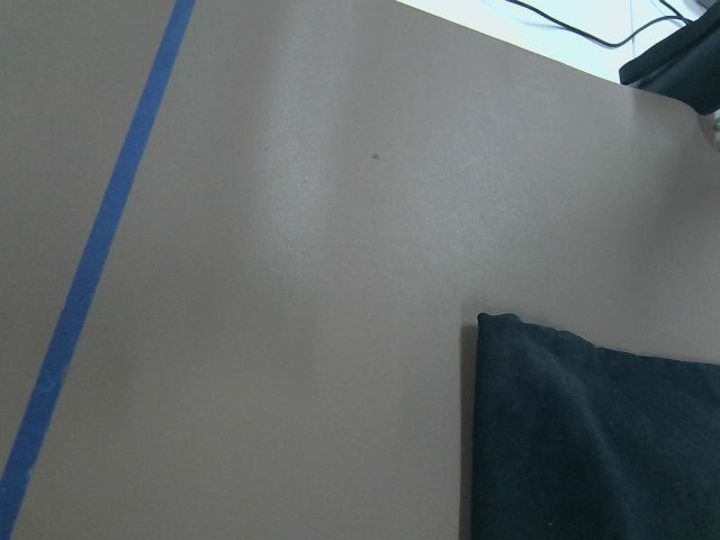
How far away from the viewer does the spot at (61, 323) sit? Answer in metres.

0.222 m.

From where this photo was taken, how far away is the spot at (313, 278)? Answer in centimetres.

26.2 cm.

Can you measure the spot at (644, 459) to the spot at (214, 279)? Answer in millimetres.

243 mm.

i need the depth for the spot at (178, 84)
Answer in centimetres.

27.2 cm.

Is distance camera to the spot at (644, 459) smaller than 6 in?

No.

